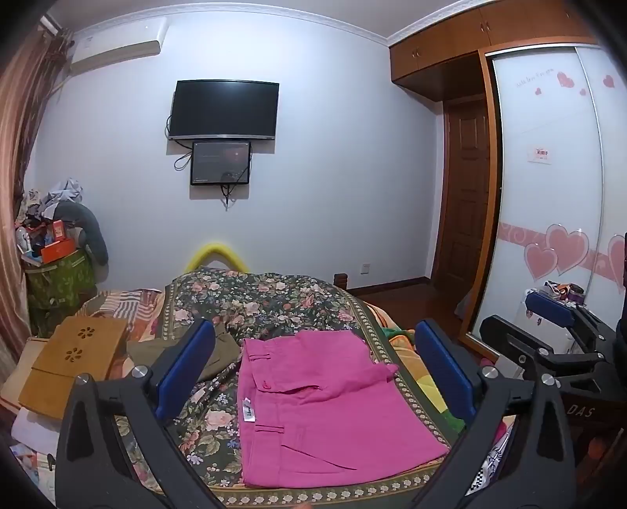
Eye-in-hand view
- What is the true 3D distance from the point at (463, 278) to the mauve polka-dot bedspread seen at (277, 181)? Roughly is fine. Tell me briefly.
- The camera can't see the mauve polka-dot bedspread from here.
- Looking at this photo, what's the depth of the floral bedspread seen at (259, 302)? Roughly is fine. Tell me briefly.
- The floral bedspread seen at (259, 302) sits about 0.84 m away.
